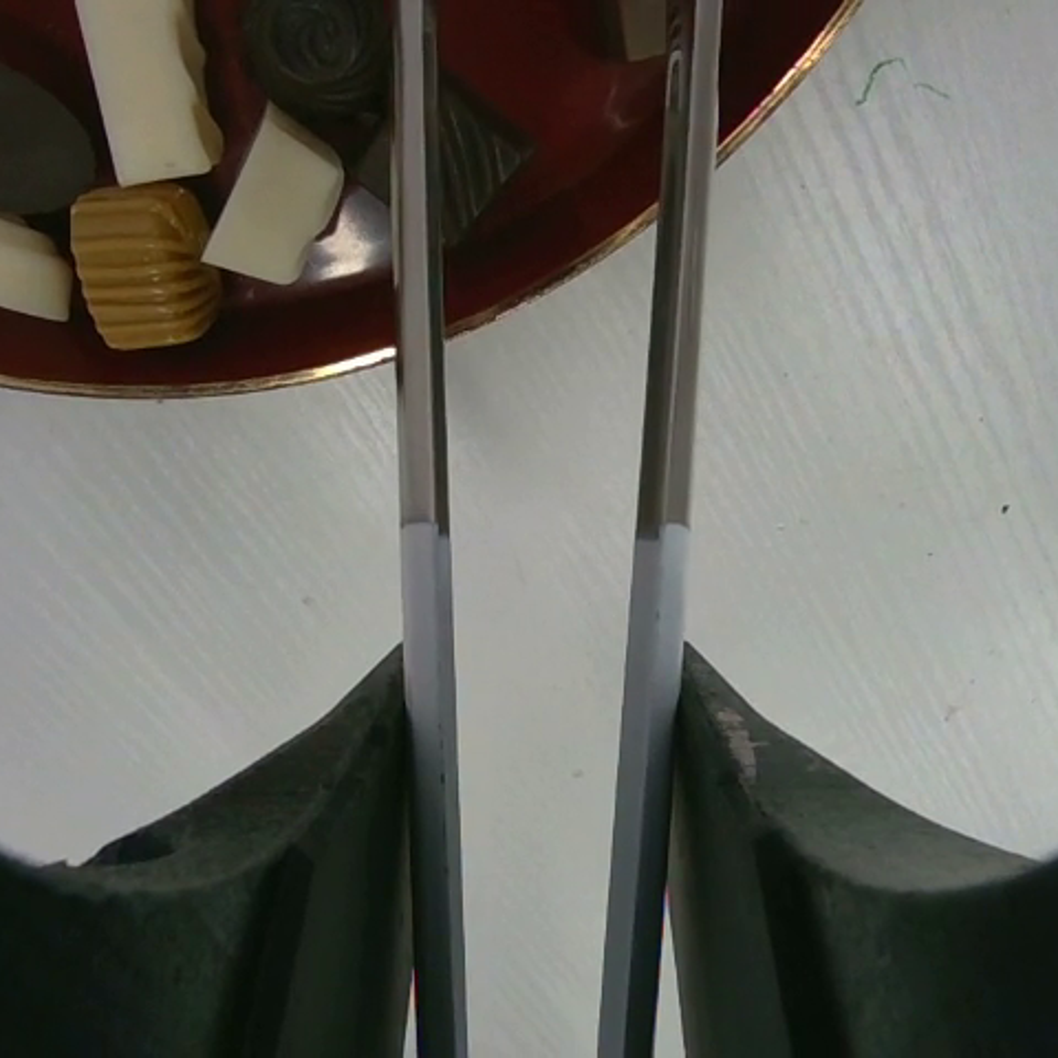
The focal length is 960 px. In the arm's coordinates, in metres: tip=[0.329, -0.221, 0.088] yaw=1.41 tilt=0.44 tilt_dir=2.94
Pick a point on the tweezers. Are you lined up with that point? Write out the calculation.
Tweezers: at (635, 799)
Spot straight below the gripper: (541, 470)
Offset right in the picture ≈ 0.010 m
Offset up in the picture ≈ 0.007 m (measured in the arm's xy plane; from this camera angle, the point appears below the landing spot)
Picture right, in the arm's axes = (cos(yaw), sin(yaw)) = (cos(1.41), sin(1.41)) = (0.160, 0.987)
Picture up, in the arm's axes = (-sin(yaw), cos(yaw)) = (-0.987, 0.160)
Move = offset right × picture right + offset up × picture up = 0.010 × (0.160, 0.987) + 0.007 × (-0.987, 0.160) = (-0.005, 0.011) m
New position = tip + move = (0.329, -0.221) + (-0.005, 0.011) = (0.324, -0.210) m
Length of the move = √((-0.005)² + 0.011²) = 0.012 m
Lined up (within 0.02 m)? 0.012 < 0.02, so yes
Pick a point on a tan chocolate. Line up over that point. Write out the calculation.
Tan chocolate: at (135, 225)
Spot straight below the gripper: (541, 470)
Offset right in the picture ≈ -0.070 m
Offset up in the picture ≈ 0.059 m
Picture right, in the arm's axes = (cos(yaw), sin(yaw)) = (cos(1.41), sin(1.41)) = (0.160, 0.987)
Picture up, in the arm's axes = (-sin(yaw), cos(yaw)) = (-0.987, 0.160)
Move = offset right × picture right + offset up × picture up = -0.070 × (0.160, 0.987) + 0.059 × (-0.987, 0.160) = (-0.069, -0.060) m
New position = tip + move = (0.329, -0.221) + (-0.069, -0.060) = (0.260, -0.281) m
Length of the move = √((-0.069)² + (-0.060)²) = 0.091 m
Lined up already (within 0.02 m)? 0.091 ≥ 0.02, so no
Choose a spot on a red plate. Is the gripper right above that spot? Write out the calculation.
Red plate: at (298, 331)
Spot straight below the gripper: (541, 470)
Offset right in the picture ≈ -0.047 m
Offset up in the picture ≈ 0.037 m
Picture right, in the arm's axes = (cos(yaw), sin(yaw)) = (cos(1.41), sin(1.41)) = (0.160, 0.987)
Picture up, in the arm's axes = (-sin(yaw), cos(yaw)) = (-0.987, 0.160)
Move = offset right × picture right + offset up × picture up = -0.047 × (0.160, 0.987) + 0.037 × (-0.987, 0.160) = (-0.044, -0.040) m
New position = tip + move = (0.329, -0.221) + (-0.044, -0.040) = (0.285, -0.261) m
Length of the move = √((-0.044)² + (-0.040)²) = 0.059 m
Lined up (within 0.02 m)? 0.059 ≥ 0.02, so no
